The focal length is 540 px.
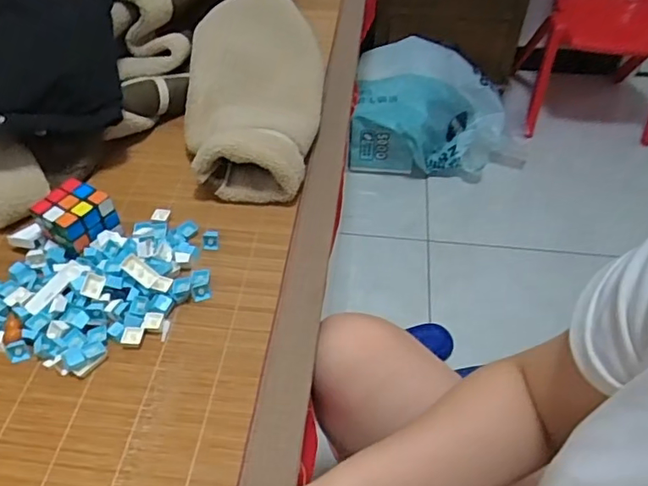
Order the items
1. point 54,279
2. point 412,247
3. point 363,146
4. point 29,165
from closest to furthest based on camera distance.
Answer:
1. point 54,279
2. point 29,165
3. point 412,247
4. point 363,146

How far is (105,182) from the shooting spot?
2.253 feet

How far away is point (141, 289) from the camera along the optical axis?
1.793 ft

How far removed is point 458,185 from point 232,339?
100.5cm

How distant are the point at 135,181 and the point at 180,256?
0.176 metres

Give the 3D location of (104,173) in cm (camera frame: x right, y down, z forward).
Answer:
(-28.2, -8.9, 69.3)

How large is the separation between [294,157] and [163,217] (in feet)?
0.559

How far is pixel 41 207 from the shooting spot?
1.880ft

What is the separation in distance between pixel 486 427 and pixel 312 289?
0.252 meters

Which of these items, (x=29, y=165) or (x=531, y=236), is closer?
(x=29, y=165)

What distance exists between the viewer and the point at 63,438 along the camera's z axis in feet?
1.505

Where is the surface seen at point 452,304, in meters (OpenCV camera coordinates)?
(0.268, 0.128, 1.121)

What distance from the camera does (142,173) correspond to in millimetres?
705

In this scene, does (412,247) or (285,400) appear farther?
(412,247)

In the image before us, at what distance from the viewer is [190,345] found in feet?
1.708

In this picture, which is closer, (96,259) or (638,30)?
(96,259)

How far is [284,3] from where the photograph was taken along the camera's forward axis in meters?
0.867

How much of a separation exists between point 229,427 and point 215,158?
0.981 feet

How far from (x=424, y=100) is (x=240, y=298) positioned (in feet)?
3.233

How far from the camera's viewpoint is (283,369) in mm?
505

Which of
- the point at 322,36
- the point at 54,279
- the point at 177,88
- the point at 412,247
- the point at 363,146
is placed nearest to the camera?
the point at 54,279

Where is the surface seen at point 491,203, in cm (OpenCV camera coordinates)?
(42.3, -9.9, 135.7)

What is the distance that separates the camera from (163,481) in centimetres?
43.5
